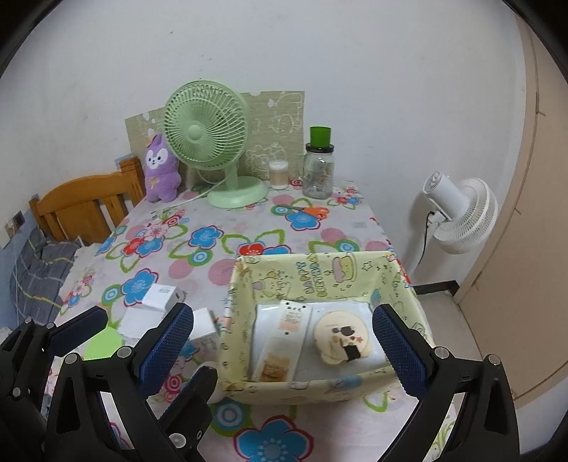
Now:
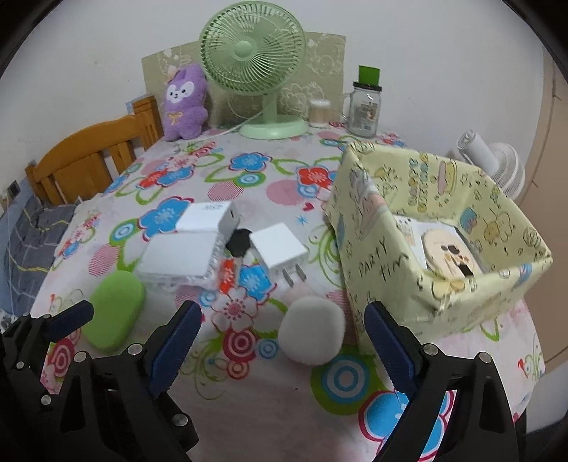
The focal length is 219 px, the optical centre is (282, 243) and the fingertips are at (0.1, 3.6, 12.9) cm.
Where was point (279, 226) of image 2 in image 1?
[204, 310]
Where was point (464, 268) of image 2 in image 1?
[351, 349]
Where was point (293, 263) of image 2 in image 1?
[207, 338]
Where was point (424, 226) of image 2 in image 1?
[328, 307]
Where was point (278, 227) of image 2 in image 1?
[203, 311]
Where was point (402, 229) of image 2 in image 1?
[291, 317]
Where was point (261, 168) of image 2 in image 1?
[212, 245]
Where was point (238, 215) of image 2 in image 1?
[183, 294]
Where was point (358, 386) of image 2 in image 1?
[237, 421]
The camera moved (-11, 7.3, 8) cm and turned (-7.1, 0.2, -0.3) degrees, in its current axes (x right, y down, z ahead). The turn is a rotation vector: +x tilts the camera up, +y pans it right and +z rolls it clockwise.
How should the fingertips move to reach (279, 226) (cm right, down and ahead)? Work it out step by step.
Match in image 1: (204, 310)
Lens distortion: too large to triangulate
Estimated depth ≈ 20.9 cm
Right of the camera = (x - centre x) × depth / focal length = (279 - 282) × 20.9 / 219 = -0.3 cm
Down from the camera = (y - centre y) × depth / focal length = (226 - 243) × 20.9 / 219 = -1.6 cm
Offset = (right, down, depth) - fingertips = (-0.3, -1.6, 20.9) - (0.1, 3.6, 12.9) = (-0.4, -5.2, 8.0) cm
Between the fingers? no
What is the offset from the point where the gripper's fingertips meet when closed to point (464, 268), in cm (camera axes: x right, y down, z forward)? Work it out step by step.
Match in image 1: (351, 349)
Lens distortion: too large to triangulate
Estimated depth ≈ 17.0 cm
Right of the camera ≈ 19.1 cm
Down from the camera ≈ 2.7 cm
Offset = (right, down, depth) - fingertips = (19.1, 2.7, 17.0) - (0.1, 3.6, 12.9) = (19.0, -0.9, 4.1) cm
Between the fingers? no
